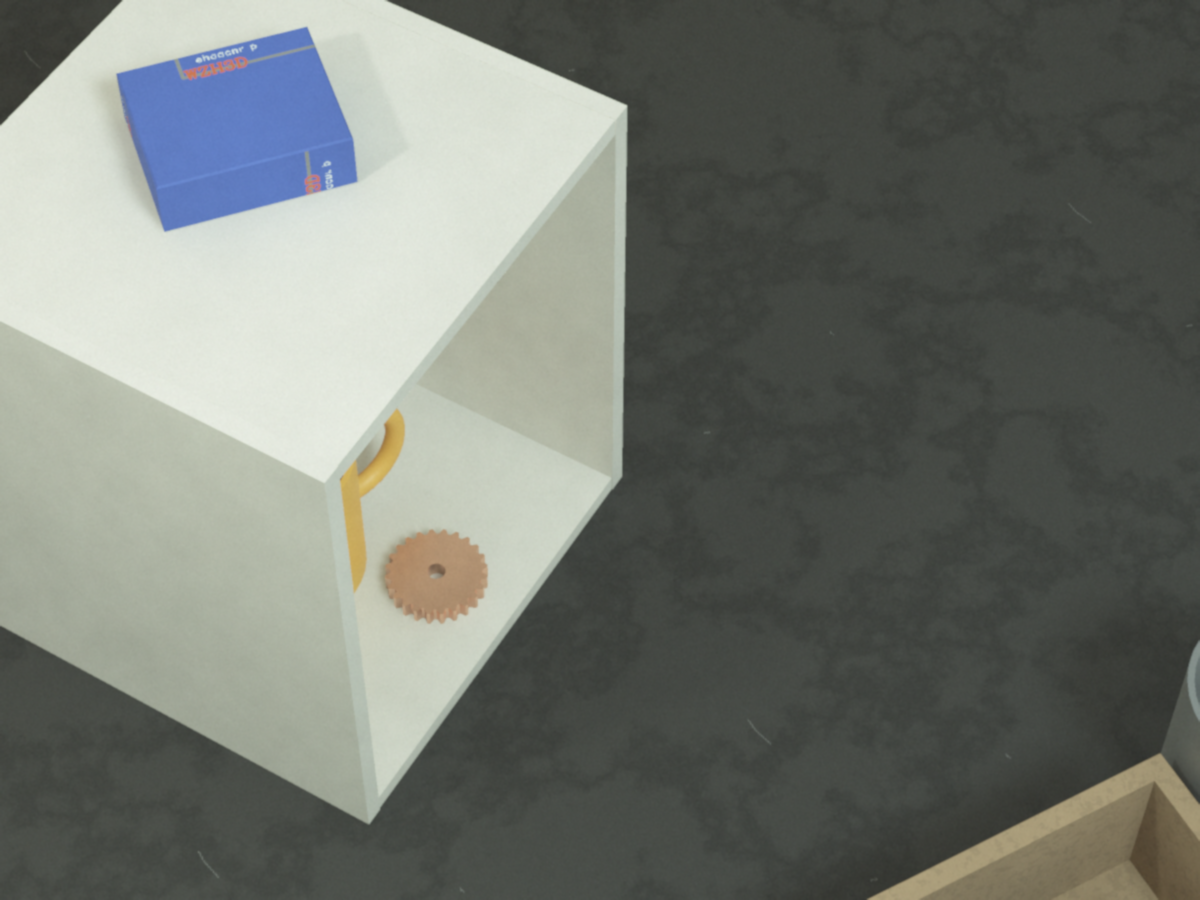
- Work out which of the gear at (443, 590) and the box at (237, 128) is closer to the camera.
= box
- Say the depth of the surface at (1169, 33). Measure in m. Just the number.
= 1.61
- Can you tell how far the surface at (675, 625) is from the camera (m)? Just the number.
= 1.37
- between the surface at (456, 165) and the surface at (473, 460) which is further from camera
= surface at (473, 460)
